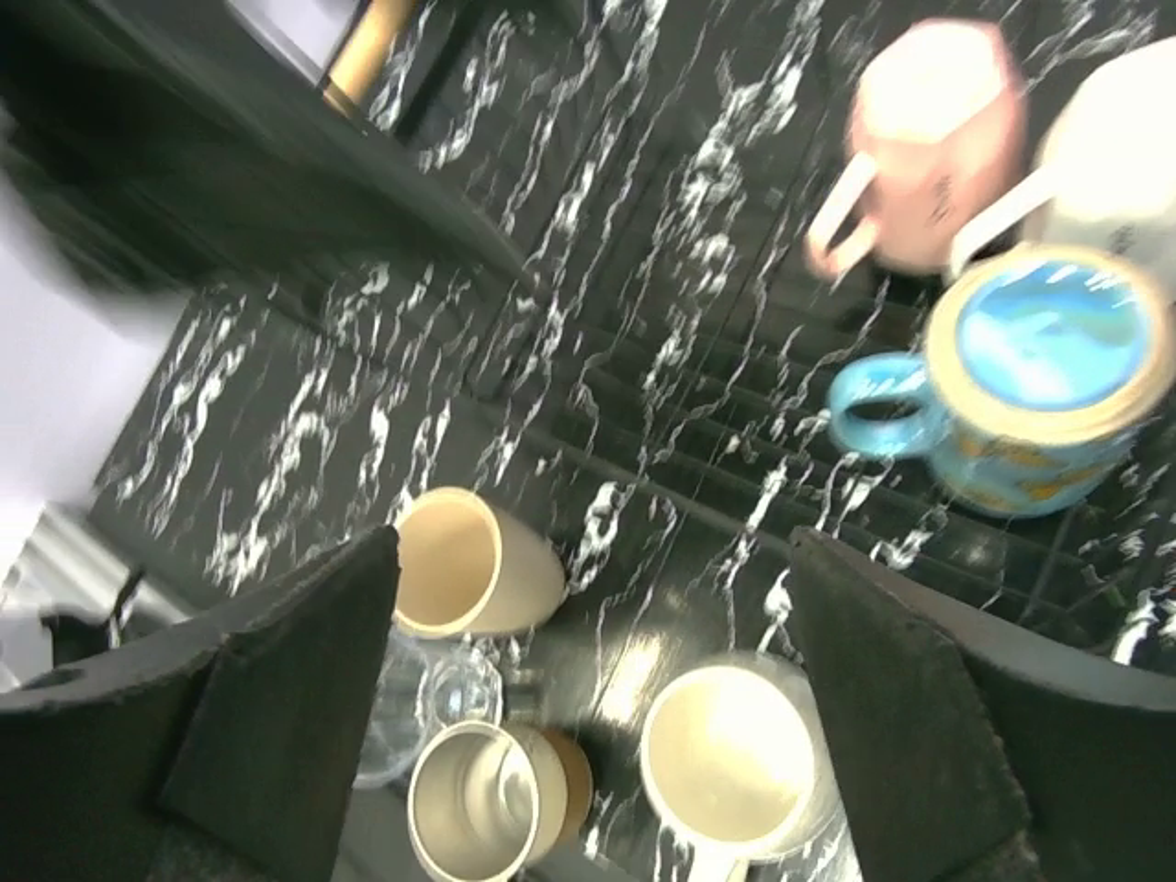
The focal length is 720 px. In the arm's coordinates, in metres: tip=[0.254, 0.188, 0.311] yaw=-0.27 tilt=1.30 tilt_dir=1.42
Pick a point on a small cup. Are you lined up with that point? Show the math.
Small cup: pixel (500, 794)
Spot straight below the gripper: (808, 672)
Gap right in the picture ≈ -0.186 m
Gap up in the picture ≈ -0.063 m
Picture right, in the arm's axes = (cos(yaw), sin(yaw)) = (cos(-0.27), sin(-0.27)) = (0.964, -0.267)
Picture up, in the arm's axes = (-sin(yaw), cos(yaw)) = (0.267, 0.964)
Move = gap right · picture right + gap up · picture up = -0.186 · (0.964, -0.267) + (-0.063) · (0.267, 0.964) = (-0.196, -0.011) m
New position = tip + move = (0.254, 0.188) + (-0.196, -0.011) = (0.058, 0.177) m
Distance to move = √((-0.196)² + (-0.011)²) = 0.196 m
Lined up (within 0.02 m)? 0.196 ≥ 0.02, so no
